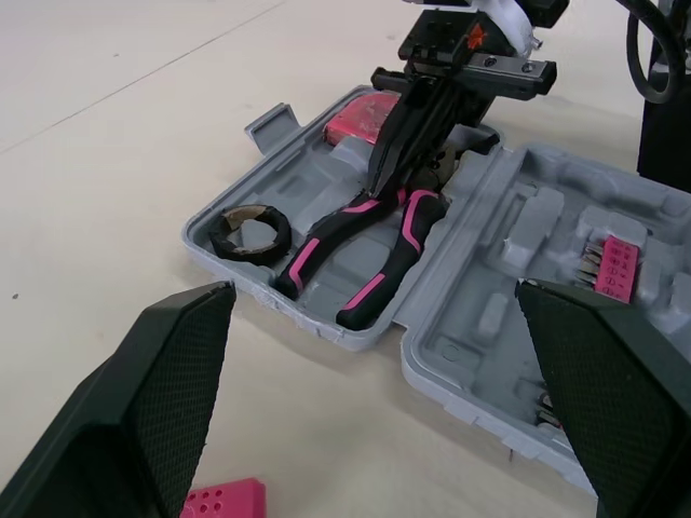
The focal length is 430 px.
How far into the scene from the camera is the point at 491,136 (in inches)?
11.16

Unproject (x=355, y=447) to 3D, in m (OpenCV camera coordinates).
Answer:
(0.004, 0.077, 0.173)

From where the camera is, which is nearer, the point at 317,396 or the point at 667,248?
the point at 317,396

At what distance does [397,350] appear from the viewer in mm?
201

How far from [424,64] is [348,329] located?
141 millimetres

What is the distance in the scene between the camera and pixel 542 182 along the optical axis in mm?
277

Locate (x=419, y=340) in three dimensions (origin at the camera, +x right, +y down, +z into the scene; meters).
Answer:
(0.031, 0.035, 0.181)

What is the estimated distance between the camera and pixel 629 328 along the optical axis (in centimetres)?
6.7

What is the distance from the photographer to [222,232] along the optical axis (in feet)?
0.761

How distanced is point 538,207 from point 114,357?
0.775ft

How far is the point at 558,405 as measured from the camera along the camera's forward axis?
85 millimetres

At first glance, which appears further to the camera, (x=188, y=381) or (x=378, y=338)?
(x=378, y=338)

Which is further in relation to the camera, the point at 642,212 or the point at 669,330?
the point at 642,212

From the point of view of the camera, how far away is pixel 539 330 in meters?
0.090

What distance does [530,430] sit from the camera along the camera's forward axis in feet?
0.506

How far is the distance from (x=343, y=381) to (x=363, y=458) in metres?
0.034

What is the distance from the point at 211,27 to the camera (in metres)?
0.454

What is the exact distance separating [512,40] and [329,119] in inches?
5.02

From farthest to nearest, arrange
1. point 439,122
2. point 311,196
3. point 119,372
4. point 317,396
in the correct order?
point 311,196
point 439,122
point 317,396
point 119,372

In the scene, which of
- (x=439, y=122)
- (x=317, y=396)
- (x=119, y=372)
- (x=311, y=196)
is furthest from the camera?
(x=311, y=196)

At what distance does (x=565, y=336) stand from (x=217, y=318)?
69 mm

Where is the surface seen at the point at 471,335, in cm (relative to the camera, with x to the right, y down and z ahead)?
(5.8, 3.5, 19.6)

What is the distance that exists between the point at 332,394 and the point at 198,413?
11.5 centimetres
